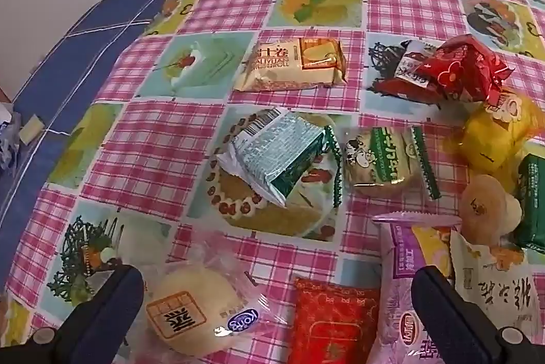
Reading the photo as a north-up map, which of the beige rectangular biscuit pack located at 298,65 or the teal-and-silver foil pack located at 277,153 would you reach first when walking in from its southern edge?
The teal-and-silver foil pack
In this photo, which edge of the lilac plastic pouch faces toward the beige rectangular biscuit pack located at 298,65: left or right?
Left
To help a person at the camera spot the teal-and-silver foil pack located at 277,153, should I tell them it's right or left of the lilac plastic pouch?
Left
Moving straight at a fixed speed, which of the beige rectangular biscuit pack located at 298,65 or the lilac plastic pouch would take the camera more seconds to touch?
The beige rectangular biscuit pack
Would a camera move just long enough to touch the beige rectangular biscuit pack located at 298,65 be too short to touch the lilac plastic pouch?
No
